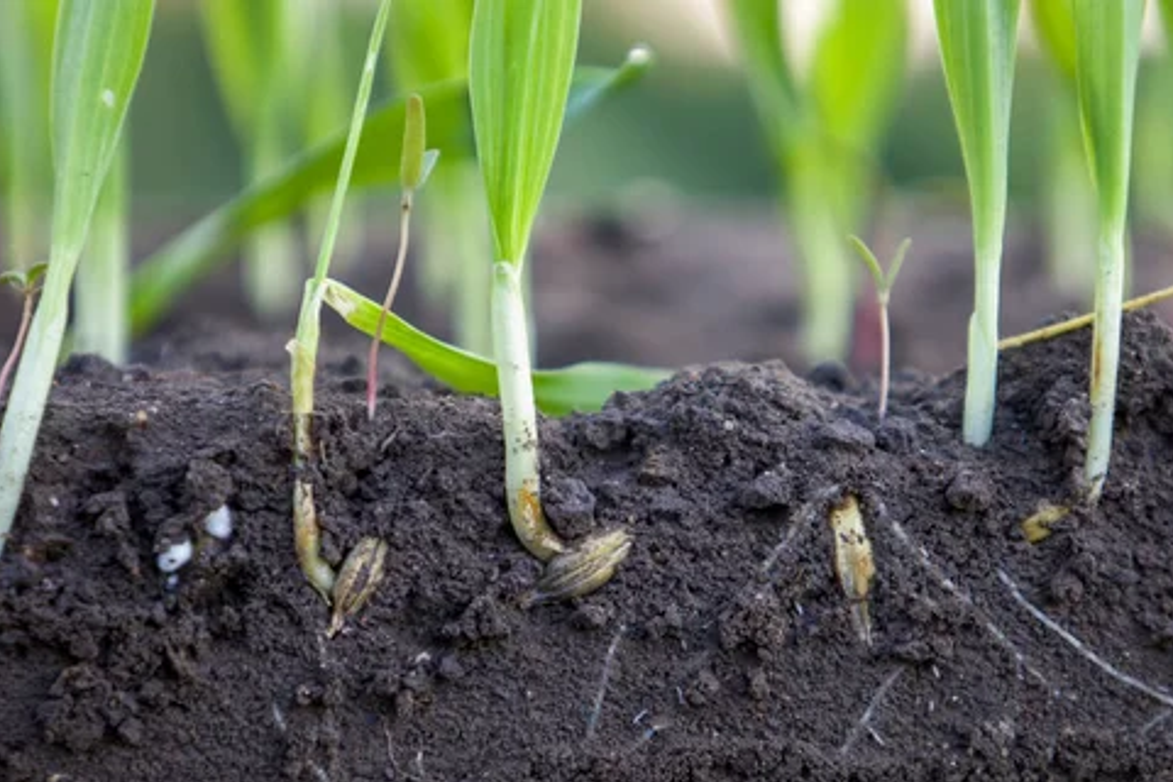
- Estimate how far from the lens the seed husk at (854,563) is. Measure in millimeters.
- about 160 millimeters
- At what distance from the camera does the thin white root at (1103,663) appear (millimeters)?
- about 160 millimeters
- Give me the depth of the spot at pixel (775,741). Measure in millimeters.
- about 157 millimeters
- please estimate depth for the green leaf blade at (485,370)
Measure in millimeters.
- about 171 millimeters
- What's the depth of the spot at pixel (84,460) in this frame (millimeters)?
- about 156 millimeters
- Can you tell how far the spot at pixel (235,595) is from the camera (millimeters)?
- about 155 millimeters
